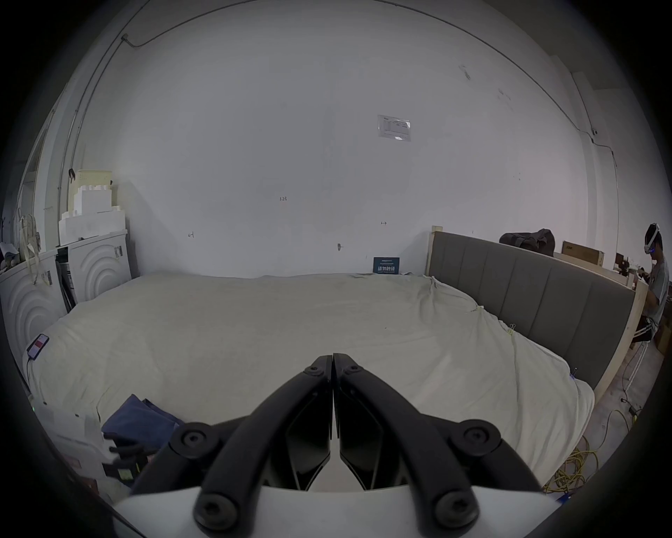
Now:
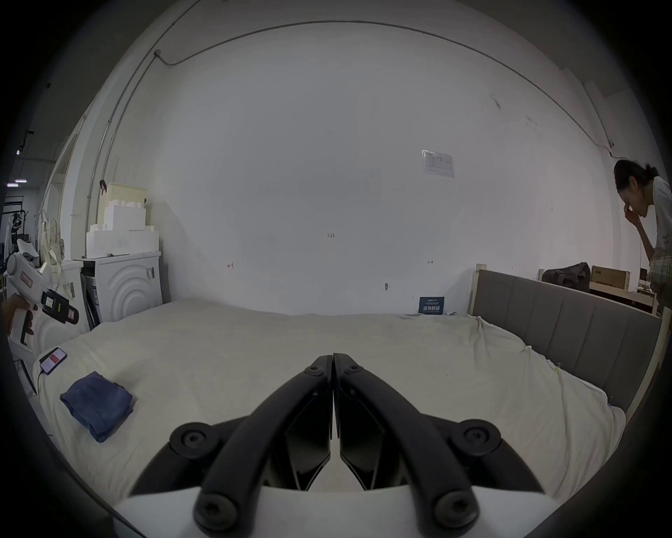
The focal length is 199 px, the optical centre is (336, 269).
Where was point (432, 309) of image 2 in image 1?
[387, 269]
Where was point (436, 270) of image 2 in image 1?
[390, 231]
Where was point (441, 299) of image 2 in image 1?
[396, 260]
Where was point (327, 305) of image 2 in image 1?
[282, 267]
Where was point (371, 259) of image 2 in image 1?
[323, 220]
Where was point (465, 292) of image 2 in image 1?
[422, 254]
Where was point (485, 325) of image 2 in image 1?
[438, 284]
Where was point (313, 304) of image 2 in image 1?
[269, 266]
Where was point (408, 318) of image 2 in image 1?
[360, 277]
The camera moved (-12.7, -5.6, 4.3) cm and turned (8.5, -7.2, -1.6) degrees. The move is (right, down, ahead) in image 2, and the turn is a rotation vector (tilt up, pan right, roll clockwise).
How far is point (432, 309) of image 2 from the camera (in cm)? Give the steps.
Same point in image 1: (387, 269)
Lens distortion: too large to triangulate
Depth by eye ≈ 116.8 cm
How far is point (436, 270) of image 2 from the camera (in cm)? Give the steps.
Same point in image 1: (390, 231)
Lens distortion: too large to triangulate
Depth by eye ≈ 114.3 cm
